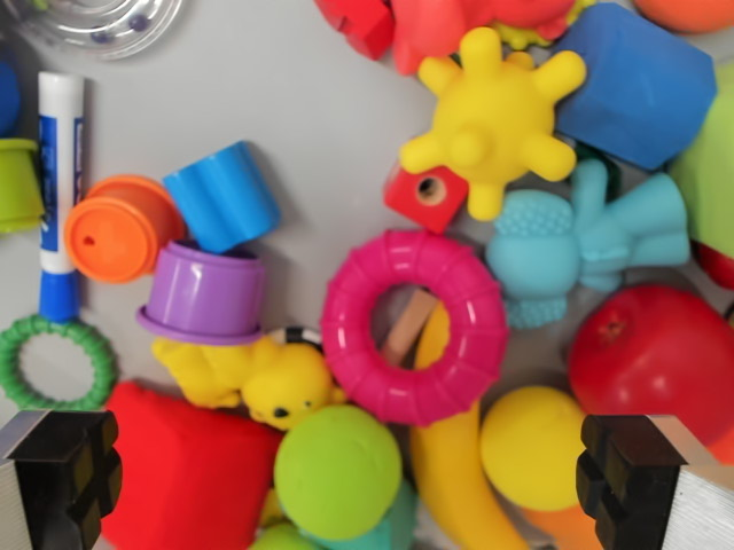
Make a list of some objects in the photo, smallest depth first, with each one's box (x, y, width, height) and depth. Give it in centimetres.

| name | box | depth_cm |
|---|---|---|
| yellow spiky toy | [400, 28, 186, 193] | 22.2 |
| red apple | [569, 284, 165, 161] | 25.8 |
| green ball | [275, 406, 126, 135] | 26.0 |
| purple cup | [136, 241, 129, 105] | 26.0 |
| yellow spiky toy | [491, 0, 105, 50] | 26.0 |
| blue plastic cup | [163, 141, 117, 112] | 26.0 |
| blue and white marker | [39, 72, 45, 251] | 26.1 |
| pink ring | [321, 231, 187, 194] | 26.4 |
| light blue rubber toy | [486, 159, 204, 170] | 26.4 |
| orange cup | [64, 175, 122, 108] | 26.6 |
| red cube | [384, 165, 84, 69] | 26.9 |
| red cube | [103, 383, 178, 167] | 28.6 |
| yellow banana | [411, 304, 118, 246] | 30.6 |
| green ring | [0, 315, 116, 95] | 31.0 |
| orange cup | [523, 505, 80, 45] | 31.1 |

